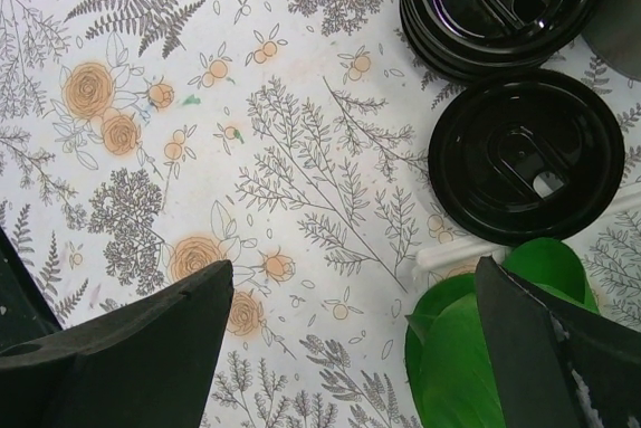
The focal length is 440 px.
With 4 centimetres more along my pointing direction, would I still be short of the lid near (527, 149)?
yes
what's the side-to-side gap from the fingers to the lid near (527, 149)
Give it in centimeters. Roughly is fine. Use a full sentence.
Compared with the fingertips, the lid near (527, 149) sits off to the side by 9 centimetres right.
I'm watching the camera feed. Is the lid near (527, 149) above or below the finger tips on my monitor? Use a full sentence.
In the image, the lid near (527, 149) is above the finger tips.
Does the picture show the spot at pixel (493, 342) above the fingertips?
No.
